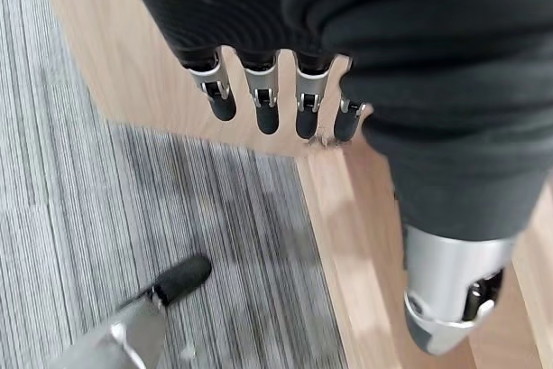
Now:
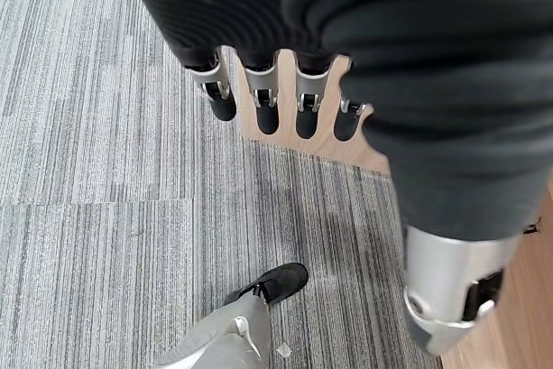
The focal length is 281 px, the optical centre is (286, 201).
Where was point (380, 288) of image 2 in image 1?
[280, 267]
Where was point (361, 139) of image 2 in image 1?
[244, 123]
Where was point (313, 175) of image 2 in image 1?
[203, 160]
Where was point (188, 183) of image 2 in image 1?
[37, 184]
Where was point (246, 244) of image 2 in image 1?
[130, 249]
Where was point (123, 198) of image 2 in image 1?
out of view
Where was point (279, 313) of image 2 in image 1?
[178, 314]
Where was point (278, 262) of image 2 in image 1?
[172, 262]
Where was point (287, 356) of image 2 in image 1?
[192, 359]
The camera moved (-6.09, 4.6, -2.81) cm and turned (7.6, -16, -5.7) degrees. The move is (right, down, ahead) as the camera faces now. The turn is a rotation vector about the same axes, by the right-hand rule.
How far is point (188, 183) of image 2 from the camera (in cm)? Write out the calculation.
In image 1: (37, 184)
Lens distortion: small
With the camera's turn undone = (37, 184) rotated by (-7.6, 16, 5.7) degrees = (153, 204)
Parallax in x = 153 - 188 = -35 px
Pixels from centre = 153 - 286 = -133 px
Depth = (focal length * move right - pixels from centre * move ahead) / parallax = (281 * (-6.09) - (-133) * (-2.81)) / (-35) = (-1711.29 - 373.73) / (-35) = -2085.02 / (-35) = 59.6 cm
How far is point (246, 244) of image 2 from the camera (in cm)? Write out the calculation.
In image 1: (130, 249)
Lens distortion: small
With the camera's turn undone = (130, 249) rotated by (-7.6, 16, 5.7) degrees = (213, 270)
Parallax in x = 213 - 246 = -33 px
Pixels from centre = 213 - 286 = -73 px
Depth = (focal length * move right - pixels from centre * move ahead) / parallax = (281 * (-6.09) - (-73) * (-2.81)) / (-33) = (-1711.29 - 205.13) / (-33) = -1916.42 / (-33) = 58.1 cm
